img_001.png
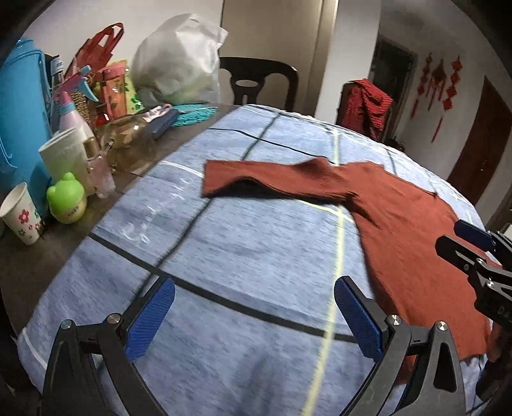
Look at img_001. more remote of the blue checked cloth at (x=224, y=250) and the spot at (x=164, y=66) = spot at (x=164, y=66)
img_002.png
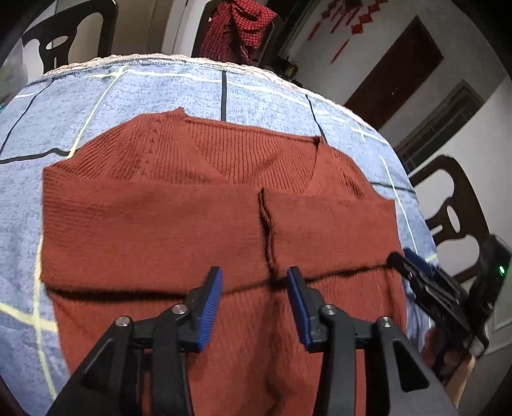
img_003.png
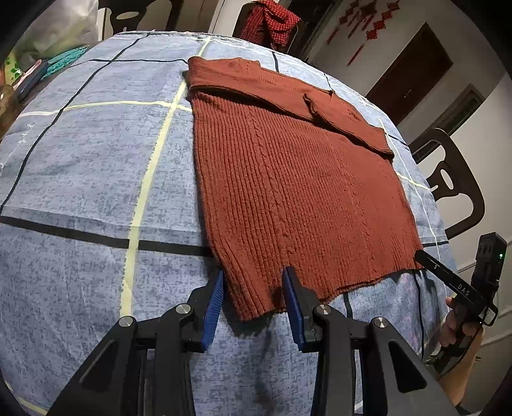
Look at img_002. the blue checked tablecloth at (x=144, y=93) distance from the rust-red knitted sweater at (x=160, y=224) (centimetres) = 18.3
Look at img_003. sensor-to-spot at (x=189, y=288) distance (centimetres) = 11.3
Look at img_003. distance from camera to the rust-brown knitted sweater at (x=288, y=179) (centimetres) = 17.3
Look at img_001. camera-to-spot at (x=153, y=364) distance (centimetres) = 10.1
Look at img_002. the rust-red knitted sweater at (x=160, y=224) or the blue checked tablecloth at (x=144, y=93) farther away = blue checked tablecloth
